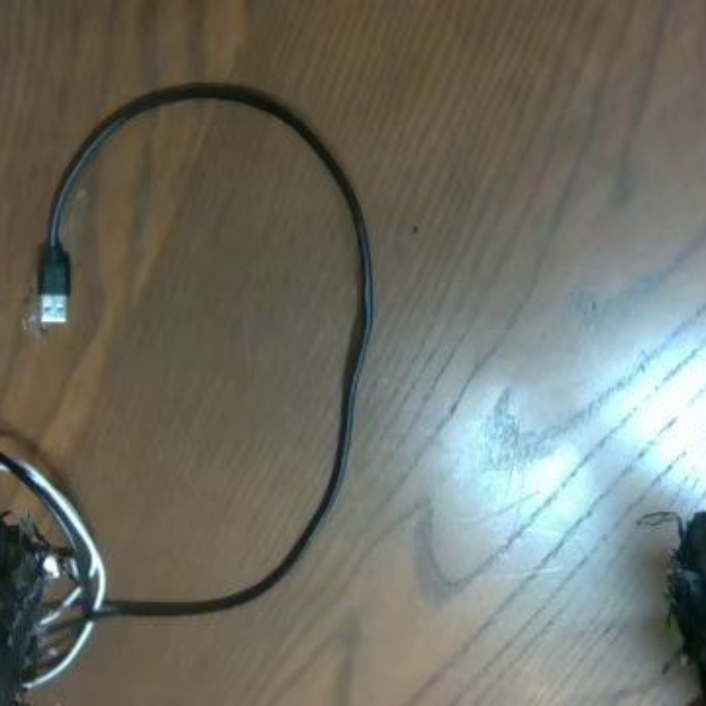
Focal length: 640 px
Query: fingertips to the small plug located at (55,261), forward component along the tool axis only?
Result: Around 23 centimeters forward.
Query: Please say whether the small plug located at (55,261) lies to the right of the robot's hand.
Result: nope
